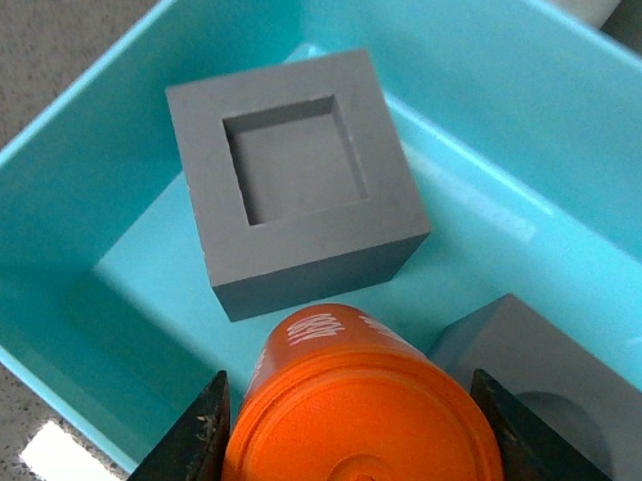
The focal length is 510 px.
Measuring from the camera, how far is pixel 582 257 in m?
0.29

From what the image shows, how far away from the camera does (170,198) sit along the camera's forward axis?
11.20 inches

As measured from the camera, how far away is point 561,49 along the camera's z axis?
0.736ft

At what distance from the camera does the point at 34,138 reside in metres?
0.18

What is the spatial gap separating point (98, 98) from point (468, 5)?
16.4cm

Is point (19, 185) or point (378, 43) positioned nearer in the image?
point (19, 185)

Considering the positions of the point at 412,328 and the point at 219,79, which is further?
the point at 412,328

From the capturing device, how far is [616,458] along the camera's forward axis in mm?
179

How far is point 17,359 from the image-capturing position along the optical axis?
0.16m

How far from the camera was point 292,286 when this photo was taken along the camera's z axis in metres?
0.22

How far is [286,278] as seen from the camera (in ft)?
0.68

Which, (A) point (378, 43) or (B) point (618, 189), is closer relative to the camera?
(B) point (618, 189)

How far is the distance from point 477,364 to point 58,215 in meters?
0.18

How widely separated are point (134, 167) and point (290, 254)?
10.5 cm

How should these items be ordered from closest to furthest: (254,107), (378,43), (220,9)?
(254,107), (220,9), (378,43)

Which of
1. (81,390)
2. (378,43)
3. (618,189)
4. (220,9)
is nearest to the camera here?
(81,390)

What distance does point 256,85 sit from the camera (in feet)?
0.72

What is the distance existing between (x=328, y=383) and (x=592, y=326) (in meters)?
0.25

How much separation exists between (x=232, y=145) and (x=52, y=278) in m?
0.11

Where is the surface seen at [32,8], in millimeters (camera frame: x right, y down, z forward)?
(-186, -149, 328)

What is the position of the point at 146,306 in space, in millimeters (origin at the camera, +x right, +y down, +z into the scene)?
(-92, 35, 263)

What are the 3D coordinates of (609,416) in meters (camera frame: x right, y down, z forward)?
(0.103, 0.063, 0.184)

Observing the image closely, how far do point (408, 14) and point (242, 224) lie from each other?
0.14 m
